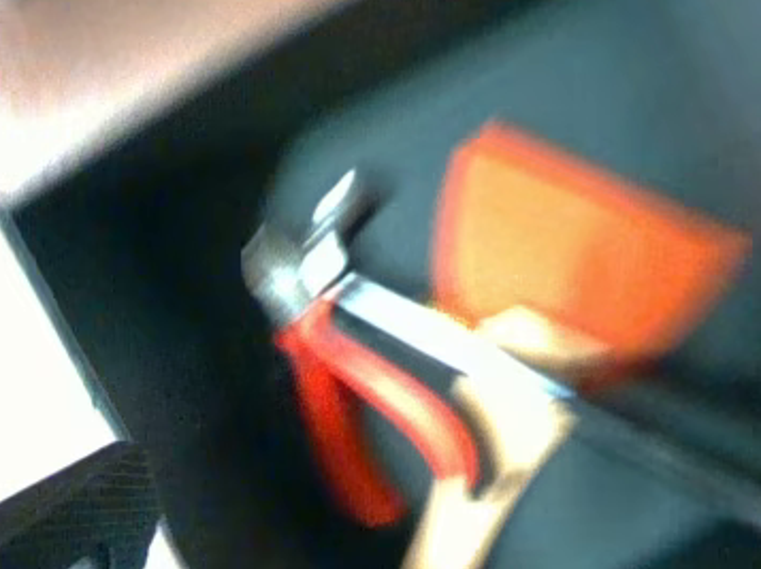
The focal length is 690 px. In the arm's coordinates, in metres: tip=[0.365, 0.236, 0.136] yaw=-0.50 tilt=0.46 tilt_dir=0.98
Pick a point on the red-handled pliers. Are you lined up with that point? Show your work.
Red-handled pliers: pixel (339, 367)
Spot straight below the gripper: (456, 362)
Offset right in the image ≈ -0.038 m
Offset up in the image ≈ -0.003 m
Image right, in the arm's axes = (cos(yaw), sin(yaw)) = (cos(-0.50), sin(-0.50)) = (0.878, -0.479)
Image up, in the arm's axes = (-sin(yaw), cos(yaw)) = (0.479, 0.878)
Move = offset right × image right + offset up × image up = -0.038 × (0.878, -0.479) + (-0.003) × (0.479, 0.878) = (-0.035, 0.016) m
Goal = tip + move = (0.365, 0.236) + (-0.035, 0.016) = (0.330, 0.252) m
Distance to move = √((-0.035)² + 0.016²) = 0.038 m
Lined up (within 0.02 m)? 0.038 ≥ 0.02, so no
